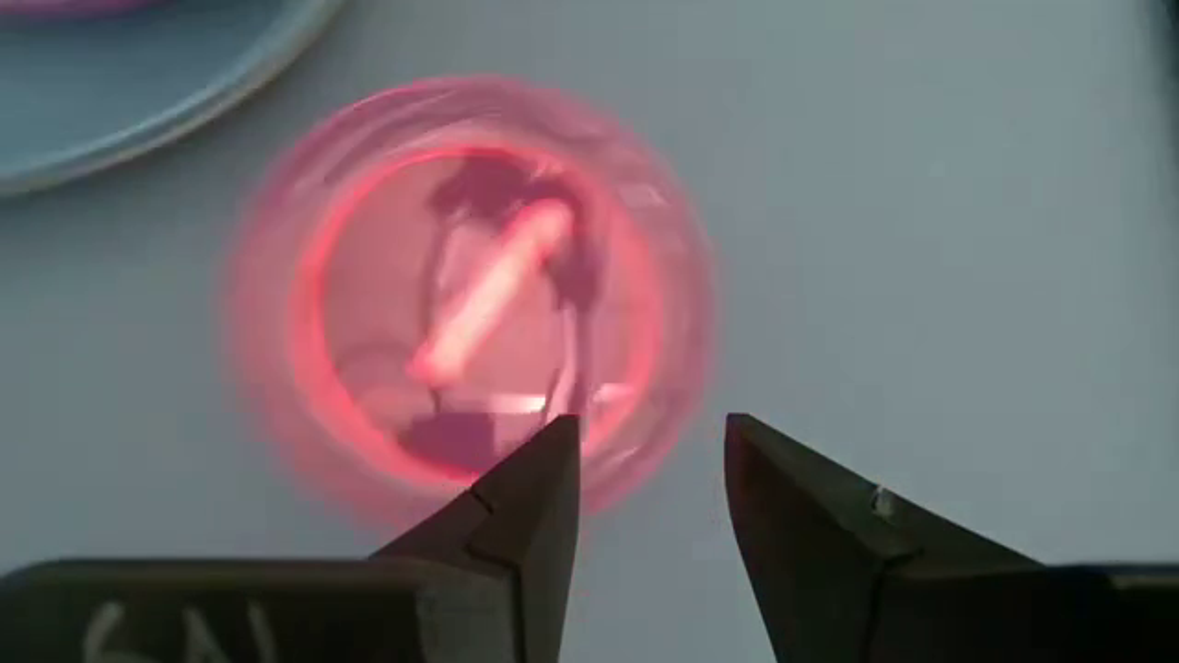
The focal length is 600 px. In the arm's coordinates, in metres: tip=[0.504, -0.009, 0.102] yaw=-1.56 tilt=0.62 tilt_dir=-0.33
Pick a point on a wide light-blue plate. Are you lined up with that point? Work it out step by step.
Wide light-blue plate: pixel (116, 81)
Going straight down, the gripper lands at: (561, 448)
Offset right in the image ≈ -0.135 m
Offset up in the image ≈ 0.101 m
Image right, in the arm's axes = (cos(yaw), sin(yaw)) = (cos(-1.56), sin(-1.56)) = (0.011, -1.000)
Image up, in the arm's axes = (-sin(yaw), cos(yaw)) = (1.000, 0.011)
Move = offset right × image right + offset up × image up = -0.135 × (0.011, -1.000) + 0.101 × (1.000, 0.011) = (0.100, 0.136) m
New position = tip + move = (0.504, -0.009) + (0.100, 0.136) = (0.604, 0.127) m
Length of the move = √(0.100² + 0.136²) = 0.169 m
Lined up (within 0.02 m)? 0.169 ≥ 0.02, so no
